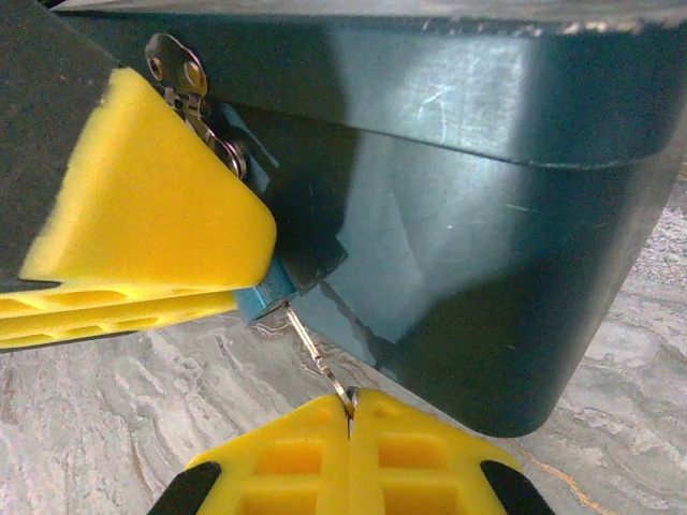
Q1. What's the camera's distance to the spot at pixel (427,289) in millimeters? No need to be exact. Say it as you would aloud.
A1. seventy-six millimetres

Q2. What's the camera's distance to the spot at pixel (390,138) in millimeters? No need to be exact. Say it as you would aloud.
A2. sixty-five millimetres

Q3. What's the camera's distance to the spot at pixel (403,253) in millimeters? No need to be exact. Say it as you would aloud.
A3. seventy-six millimetres

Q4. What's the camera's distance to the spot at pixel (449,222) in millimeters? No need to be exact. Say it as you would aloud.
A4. sixty-five millimetres

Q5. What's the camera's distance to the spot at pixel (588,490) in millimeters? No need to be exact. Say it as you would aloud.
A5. one hundred twenty-two millimetres

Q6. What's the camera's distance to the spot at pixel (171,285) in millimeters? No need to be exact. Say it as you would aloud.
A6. sixty-nine millimetres

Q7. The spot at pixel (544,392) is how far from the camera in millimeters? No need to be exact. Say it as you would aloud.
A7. seventy-seven millimetres

